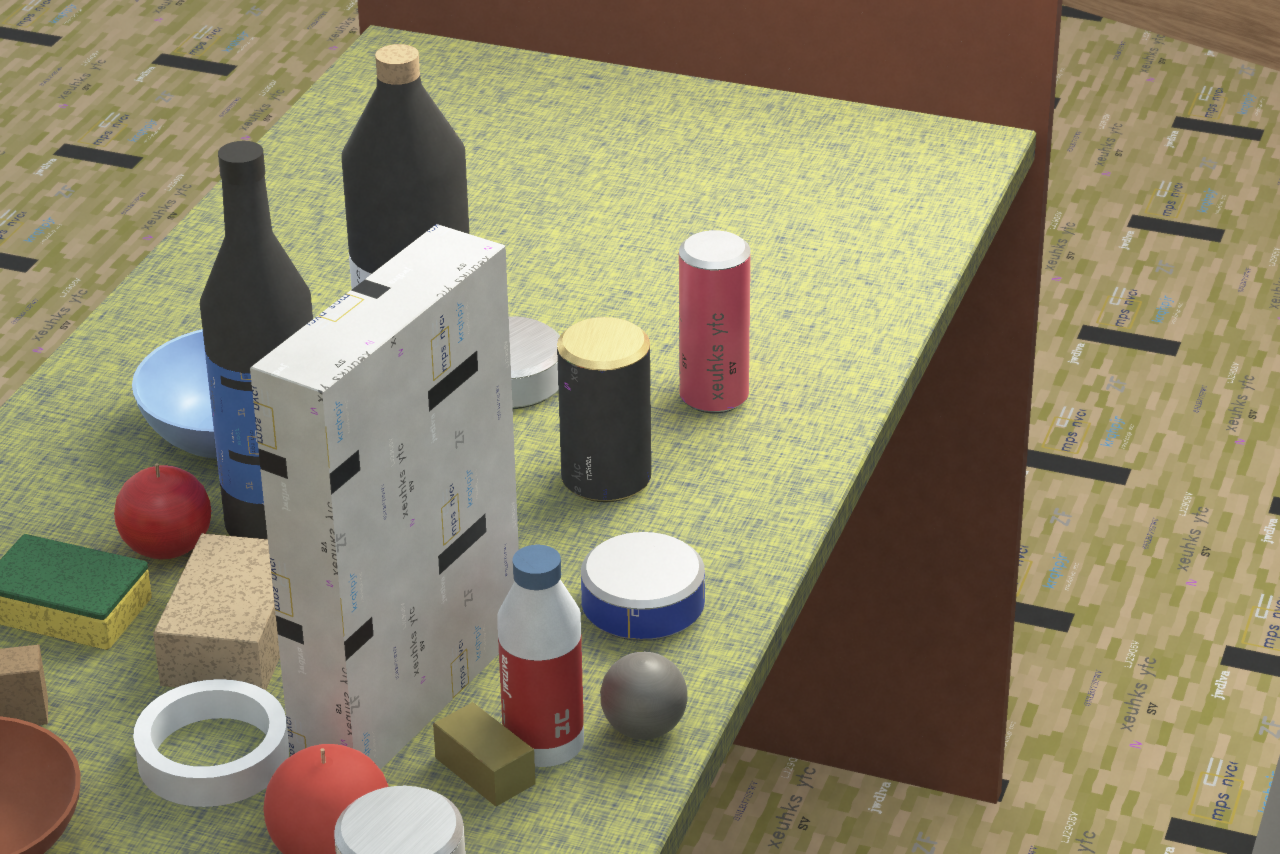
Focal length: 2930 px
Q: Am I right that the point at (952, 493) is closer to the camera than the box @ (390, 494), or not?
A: No.
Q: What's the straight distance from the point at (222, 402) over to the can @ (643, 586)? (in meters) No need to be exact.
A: 0.3 m.
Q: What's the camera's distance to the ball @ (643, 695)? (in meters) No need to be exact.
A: 1.9 m.
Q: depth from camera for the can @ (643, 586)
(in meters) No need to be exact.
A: 2.0 m.
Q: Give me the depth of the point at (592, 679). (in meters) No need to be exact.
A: 2.0 m.
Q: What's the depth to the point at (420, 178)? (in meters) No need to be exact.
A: 2.0 m.
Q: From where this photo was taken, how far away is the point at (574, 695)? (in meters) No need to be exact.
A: 1.9 m.
